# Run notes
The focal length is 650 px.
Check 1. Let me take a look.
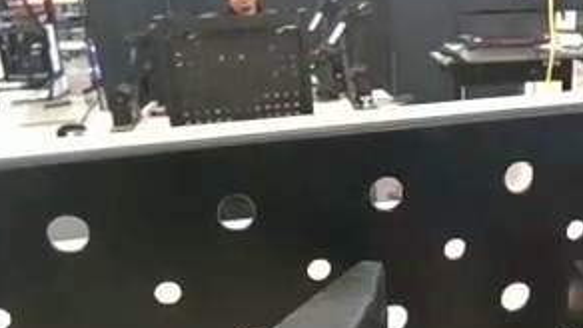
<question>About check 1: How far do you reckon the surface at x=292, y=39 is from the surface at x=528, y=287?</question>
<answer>~2093 mm</answer>
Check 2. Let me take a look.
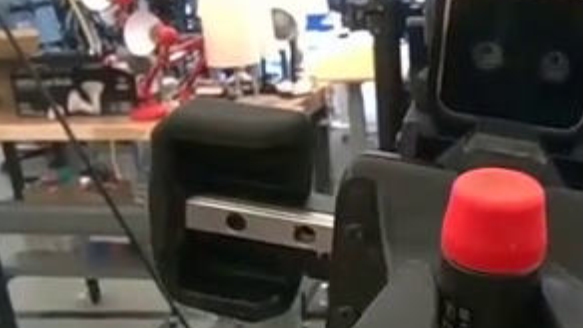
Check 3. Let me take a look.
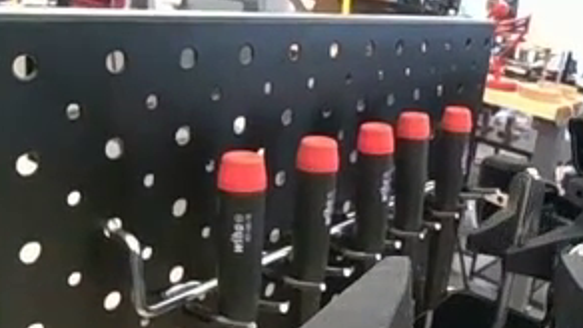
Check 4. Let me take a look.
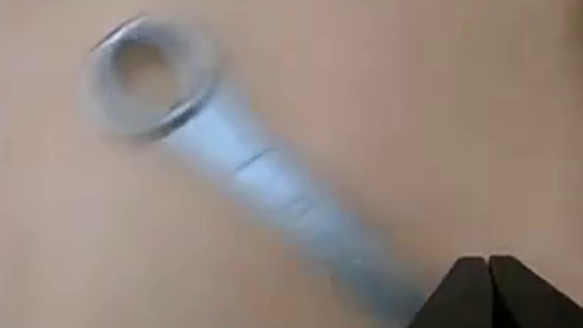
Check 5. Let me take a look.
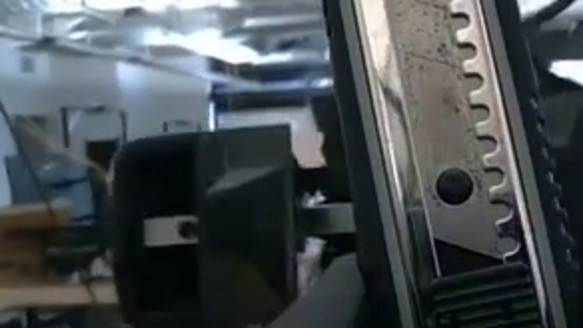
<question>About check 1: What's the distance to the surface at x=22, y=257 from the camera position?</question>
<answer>~109 mm</answer>
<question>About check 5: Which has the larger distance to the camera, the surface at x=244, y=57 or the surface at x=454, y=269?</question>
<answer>The surface at x=244, y=57</answer>
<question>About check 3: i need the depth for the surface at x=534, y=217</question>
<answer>~403 mm</answer>
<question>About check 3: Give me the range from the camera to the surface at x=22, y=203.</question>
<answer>~183 mm</answer>
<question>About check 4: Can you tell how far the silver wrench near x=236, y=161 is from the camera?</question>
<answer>~121 mm</answer>
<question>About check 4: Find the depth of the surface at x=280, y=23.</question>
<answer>~126 mm</answer>
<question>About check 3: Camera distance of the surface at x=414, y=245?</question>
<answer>~291 mm</answer>
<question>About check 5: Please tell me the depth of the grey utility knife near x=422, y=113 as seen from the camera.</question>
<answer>~93 mm</answer>
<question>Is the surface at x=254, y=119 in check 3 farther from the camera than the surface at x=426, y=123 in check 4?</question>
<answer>Yes</answer>
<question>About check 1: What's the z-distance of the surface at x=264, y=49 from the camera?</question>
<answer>~2185 mm</answer>
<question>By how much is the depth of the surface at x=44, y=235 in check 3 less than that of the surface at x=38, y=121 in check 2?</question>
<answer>2103 mm</answer>
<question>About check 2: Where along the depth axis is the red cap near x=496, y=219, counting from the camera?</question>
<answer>~79 mm</answer>
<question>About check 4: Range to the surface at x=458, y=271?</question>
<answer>~95 mm</answer>
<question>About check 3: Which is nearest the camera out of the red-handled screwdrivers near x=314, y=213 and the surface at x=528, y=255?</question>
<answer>The red-handled screwdrivers near x=314, y=213</answer>
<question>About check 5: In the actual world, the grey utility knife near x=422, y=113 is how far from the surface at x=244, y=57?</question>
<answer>~5462 mm</answer>
